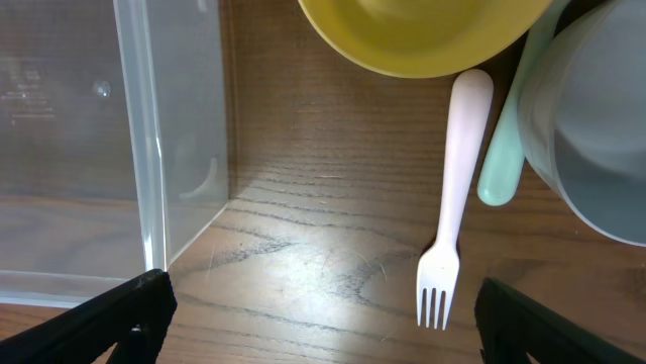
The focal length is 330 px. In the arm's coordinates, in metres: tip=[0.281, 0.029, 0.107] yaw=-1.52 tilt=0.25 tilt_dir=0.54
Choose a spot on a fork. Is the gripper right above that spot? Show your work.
Fork: at (438, 267)
Going straight down, the gripper lands at: (343, 195)
Offset right in the image ≈ 0.062 m
Offset up in the image ≈ -0.043 m
Image right, in the arm's axes = (cos(yaw), sin(yaw)) = (cos(-1.52), sin(-1.52)) = (0.051, -0.999)
Image up, in the arm's axes = (-sin(yaw), cos(yaw)) = (0.999, 0.051)
Move = offset right × image right + offset up × image up = 0.062 × (0.051, -0.999) + (-0.043) × (0.999, 0.051) = (-0.040, -0.064) m
New position = tip + move = (0.281, 0.029) + (-0.040, -0.064) = (0.241, -0.035) m
Length of the move = √((-0.040)² + (-0.064)²) = 0.075 m
Lined up (within 0.02 m)? 0.075 ≥ 0.02, so no
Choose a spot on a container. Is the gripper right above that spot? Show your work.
Container: at (113, 119)
Going straight down, the gripper lands at: (343, 195)
Offset right in the image ≈ -0.156 m
Offset up in the image ≈ 0.048 m
Image right, in the arm's axes = (cos(yaw), sin(yaw)) = (cos(-1.52), sin(-1.52)) = (0.051, -0.999)
Image up, in the arm's axes = (-sin(yaw), cos(yaw)) = (0.999, 0.051)
Move = offset right × image right + offset up × image up = -0.156 × (0.051, -0.999) + 0.048 × (0.999, 0.051) = (0.040, 0.158) m
New position = tip + move = (0.281, 0.029) + (0.040, 0.158) = (0.321, 0.187) m
Length of the move = √(0.040² + 0.158²) = 0.163 m
Lined up (within 0.02 m)? 0.163 ≥ 0.02, so no
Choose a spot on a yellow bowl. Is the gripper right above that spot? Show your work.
Yellow bowl: at (409, 38)
Going straight down, the gripper lands at: (343, 195)
Offset right in the image ≈ 0.036 m
Offset up in the image ≈ 0.093 m
Image right, in the arm's axes = (cos(yaw), sin(yaw)) = (cos(-1.52), sin(-1.52)) = (0.051, -0.999)
Image up, in the arm's axes = (-sin(yaw), cos(yaw)) = (0.999, 0.051)
Move = offset right × image right + offset up × image up = 0.036 × (0.051, -0.999) + 0.093 × (0.999, 0.051) = (0.095, -0.031) m
New position = tip + move = (0.281, 0.029) + (0.095, -0.031) = (0.376, -0.002) m
Length of the move = √(0.095² + (-0.031)²) = 0.100 m
Lined up (within 0.02 m)? 0.100 ≥ 0.02, so no
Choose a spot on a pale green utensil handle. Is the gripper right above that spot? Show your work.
Pale green utensil handle: at (506, 155)
Going straight down, the gripper lands at: (343, 195)
Offset right in the image ≈ 0.092 m
Offset up in the image ≈ 0.030 m
Image right, in the arm's axes = (cos(yaw), sin(yaw)) = (cos(-1.52), sin(-1.52)) = (0.051, -0.999)
Image up, in the arm's axes = (-sin(yaw), cos(yaw)) = (0.999, 0.051)
Move = offset right × image right + offset up × image up = 0.092 × (0.051, -0.999) + 0.030 × (0.999, 0.051) = (0.035, -0.090) m
New position = tip + move = (0.281, 0.029) + (0.035, -0.090) = (0.316, -0.061) m
Length of the move = √(0.035² + (-0.090)²) = 0.097 m
Lined up (within 0.02 m)? 0.097 ≥ 0.02, so no
